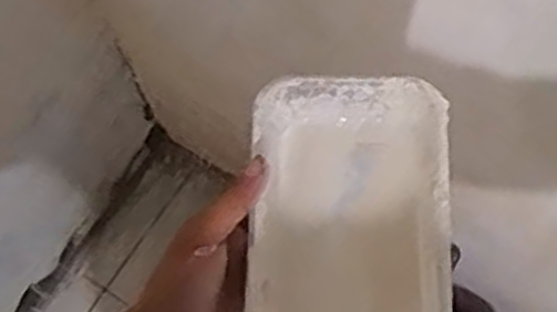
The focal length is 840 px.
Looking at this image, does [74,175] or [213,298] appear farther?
[74,175]

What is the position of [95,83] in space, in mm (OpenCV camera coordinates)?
(-276, -109, 1273)

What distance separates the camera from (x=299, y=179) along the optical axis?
0.531m

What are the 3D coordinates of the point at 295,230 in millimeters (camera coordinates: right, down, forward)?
(10, 47, 527)

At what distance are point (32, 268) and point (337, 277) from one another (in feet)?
3.196

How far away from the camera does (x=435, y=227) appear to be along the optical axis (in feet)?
1.620

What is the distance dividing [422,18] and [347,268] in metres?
0.268

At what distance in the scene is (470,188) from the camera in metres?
0.918

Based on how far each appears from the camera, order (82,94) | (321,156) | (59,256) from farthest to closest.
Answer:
(59,256)
(82,94)
(321,156)

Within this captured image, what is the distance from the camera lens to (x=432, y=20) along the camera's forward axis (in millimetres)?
686

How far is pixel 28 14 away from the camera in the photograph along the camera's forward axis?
1.016 metres

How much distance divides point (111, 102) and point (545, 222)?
73.8cm

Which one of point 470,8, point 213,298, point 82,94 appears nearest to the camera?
point 213,298

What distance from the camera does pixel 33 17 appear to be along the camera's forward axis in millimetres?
1026

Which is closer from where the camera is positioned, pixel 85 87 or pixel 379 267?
pixel 379 267

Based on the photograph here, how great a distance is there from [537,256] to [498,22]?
427mm

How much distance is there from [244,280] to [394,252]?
0.095 metres

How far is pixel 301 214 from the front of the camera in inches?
20.82

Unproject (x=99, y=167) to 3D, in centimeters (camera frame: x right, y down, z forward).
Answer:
(-29.9, 2.0, 140.1)

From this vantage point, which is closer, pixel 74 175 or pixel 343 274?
pixel 343 274

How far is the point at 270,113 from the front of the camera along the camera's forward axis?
52.6 cm

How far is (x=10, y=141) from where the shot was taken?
113.8cm

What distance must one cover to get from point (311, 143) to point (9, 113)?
2.222 feet
